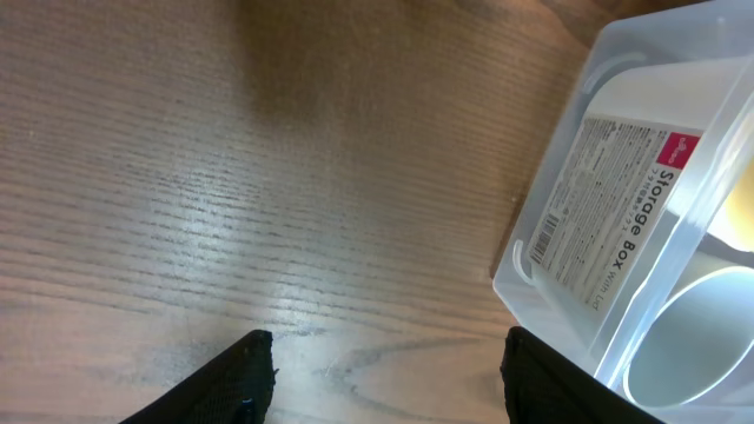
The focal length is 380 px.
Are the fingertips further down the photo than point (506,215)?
yes

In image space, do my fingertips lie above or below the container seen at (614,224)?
below

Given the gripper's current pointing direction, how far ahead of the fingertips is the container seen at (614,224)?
around 7.2 cm

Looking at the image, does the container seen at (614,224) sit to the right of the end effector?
yes

